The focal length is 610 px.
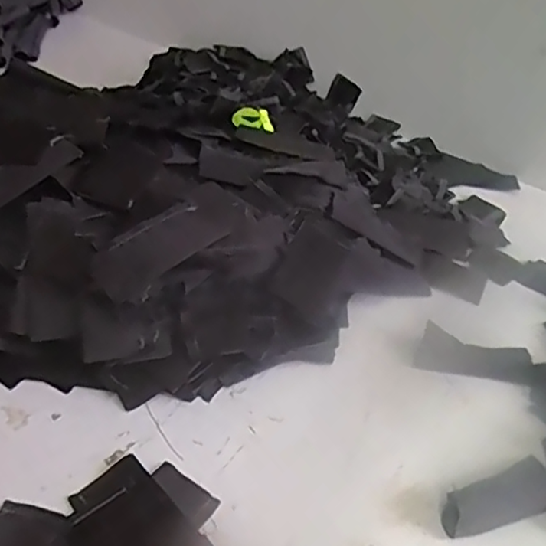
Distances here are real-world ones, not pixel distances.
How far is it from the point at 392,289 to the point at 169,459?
0.280m

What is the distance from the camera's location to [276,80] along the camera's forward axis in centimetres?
89.3

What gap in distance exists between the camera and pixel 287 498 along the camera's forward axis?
18.02 inches

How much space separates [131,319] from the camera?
1.593ft

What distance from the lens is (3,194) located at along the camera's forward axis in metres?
0.530

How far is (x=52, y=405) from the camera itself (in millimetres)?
503

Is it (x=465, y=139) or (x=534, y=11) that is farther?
(x=465, y=139)

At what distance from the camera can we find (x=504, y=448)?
506 mm

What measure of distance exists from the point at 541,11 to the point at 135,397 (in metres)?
0.689

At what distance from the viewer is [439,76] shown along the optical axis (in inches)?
34.76

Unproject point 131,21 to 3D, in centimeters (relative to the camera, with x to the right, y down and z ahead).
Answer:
(-28.1, -49.9, 121.5)

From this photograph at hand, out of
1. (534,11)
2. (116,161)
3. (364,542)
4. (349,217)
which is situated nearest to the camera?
(364,542)

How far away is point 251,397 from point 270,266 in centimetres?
11.8

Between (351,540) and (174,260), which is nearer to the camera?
(351,540)

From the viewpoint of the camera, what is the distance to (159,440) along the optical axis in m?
0.484

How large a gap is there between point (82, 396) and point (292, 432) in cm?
17.8

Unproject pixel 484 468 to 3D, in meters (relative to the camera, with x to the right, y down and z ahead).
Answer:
(0.171, 0.158, 0.493)

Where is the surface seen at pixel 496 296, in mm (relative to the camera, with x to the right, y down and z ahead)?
(238, 25, 647)

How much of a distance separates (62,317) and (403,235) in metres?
0.379

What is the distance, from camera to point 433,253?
0.680m

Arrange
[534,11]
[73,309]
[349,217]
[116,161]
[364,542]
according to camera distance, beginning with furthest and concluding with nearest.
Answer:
1. [534,11]
2. [349,217]
3. [116,161]
4. [73,309]
5. [364,542]

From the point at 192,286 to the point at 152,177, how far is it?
5.33 inches

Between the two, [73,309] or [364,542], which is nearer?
[364,542]
